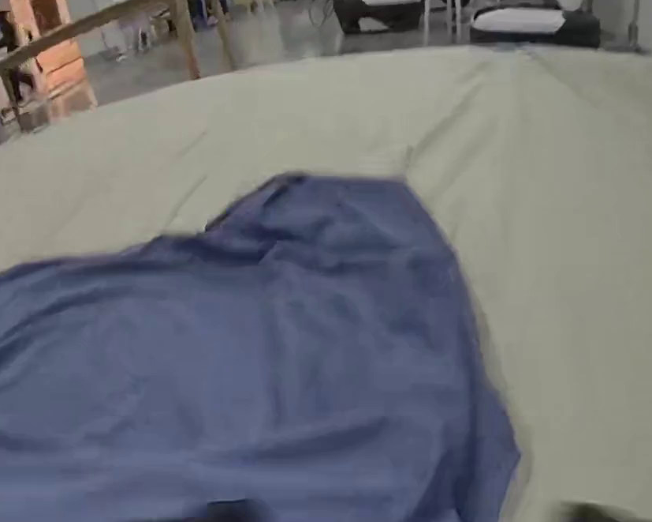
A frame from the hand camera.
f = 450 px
### What distance is point <377, 229> from the camera at? A rough figure will do.
35 cm.

### I need the actual distance from point <131, 224> to point <569, 505>, not the on-screen one. A rough figure will do.
49 cm.

### Check whether point <569, 505> lies at a greater depth than point <131, 224>. Yes or no?
No.

### For my depth test, please say which of point <60, 73> and point <266, 214> is the farther object.
Point <60, 73>.

